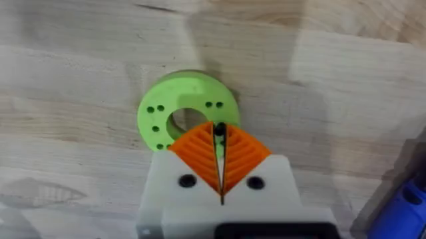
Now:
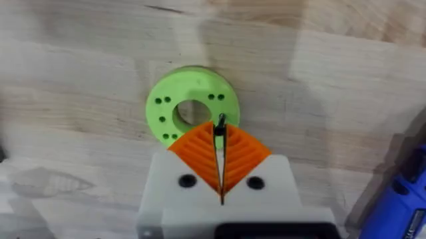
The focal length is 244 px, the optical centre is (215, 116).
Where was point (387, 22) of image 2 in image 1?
[404, 21]
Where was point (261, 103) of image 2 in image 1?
[264, 109]
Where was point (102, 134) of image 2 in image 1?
[93, 143]
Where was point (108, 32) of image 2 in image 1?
[94, 34]
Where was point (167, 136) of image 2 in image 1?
[161, 146]
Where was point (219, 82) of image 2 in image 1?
[218, 88]
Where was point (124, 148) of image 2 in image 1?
[116, 157]
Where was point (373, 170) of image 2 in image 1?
[382, 177]
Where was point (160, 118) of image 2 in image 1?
[154, 128]
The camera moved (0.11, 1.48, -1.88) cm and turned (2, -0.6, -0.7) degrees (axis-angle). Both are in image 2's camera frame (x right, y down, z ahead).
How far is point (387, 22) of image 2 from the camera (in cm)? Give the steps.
Match in image 1: (404, 21)
Lens distortion: small
Without the rotation = (404, 21) rotated by (-2, 0.6, 0.7) degrees = (407, 32)
Shift in x = 407 − 387 = 20 px
Pixels from centre = 407 − 215 = 192 px
Depth = (focal length × move right − pixels from centre × move ahead) ÷ shift = (244 × 0.11 − 192 × (-1.88)) ÷ 20 = (26.84 − (-360.96)) ÷ 20 = 387.8 ÷ 20 = 19.4 cm
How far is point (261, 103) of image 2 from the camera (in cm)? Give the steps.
Match in image 1: (264, 109)
Lens distortion: small
Without the rotation = (264, 109) rotated by (-2, 0.6, 0.7) degrees = (267, 118)
Shift in y = 118 − 103 = 15 px
Pixels from centre = 118 − 116 = 2 px
Depth = (focal length × move down − pixels from centre × move ahead) ÷ shift = (244 × 1.48 − 2 × (-1.88)) ÷ 15 = (361.12 − (-3.76)) ÷ 15 = 364.88 ÷ 15 = 24.3 cm
